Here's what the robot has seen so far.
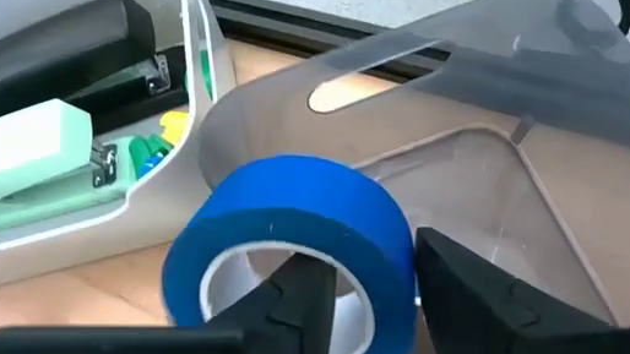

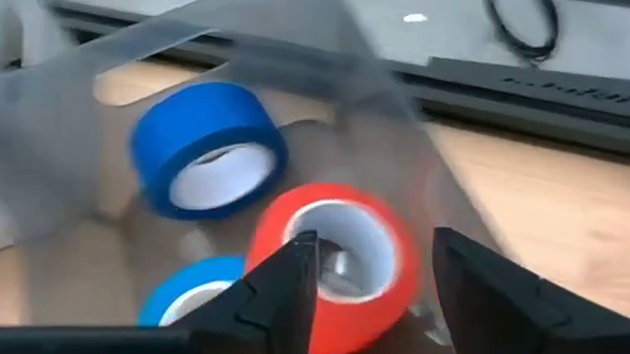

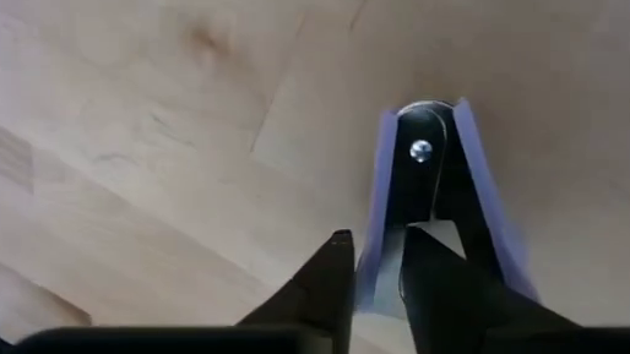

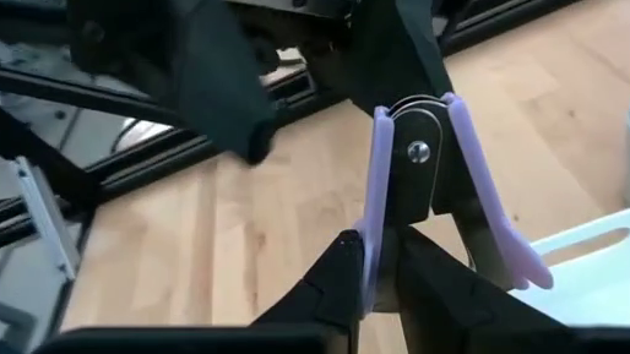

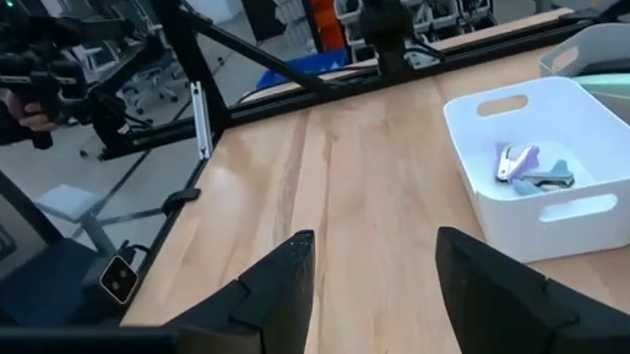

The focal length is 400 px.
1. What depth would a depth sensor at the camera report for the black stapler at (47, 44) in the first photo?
7.5 inches
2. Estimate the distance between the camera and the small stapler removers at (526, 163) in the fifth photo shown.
17.2 inches
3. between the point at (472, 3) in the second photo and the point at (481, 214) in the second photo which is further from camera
the point at (472, 3) in the second photo
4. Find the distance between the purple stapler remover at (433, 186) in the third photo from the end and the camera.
3.9 inches
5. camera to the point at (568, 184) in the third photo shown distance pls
3.4 inches
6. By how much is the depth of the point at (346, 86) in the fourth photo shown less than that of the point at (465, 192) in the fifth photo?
11.0 inches
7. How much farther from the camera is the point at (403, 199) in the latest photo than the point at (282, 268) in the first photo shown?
15.2 inches
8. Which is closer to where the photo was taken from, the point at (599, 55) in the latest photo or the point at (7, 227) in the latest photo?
the point at (599, 55) in the latest photo
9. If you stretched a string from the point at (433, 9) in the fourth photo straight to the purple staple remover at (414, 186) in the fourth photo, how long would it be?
3.6 inches
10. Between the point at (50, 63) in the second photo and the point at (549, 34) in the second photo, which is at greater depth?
the point at (549, 34) in the second photo
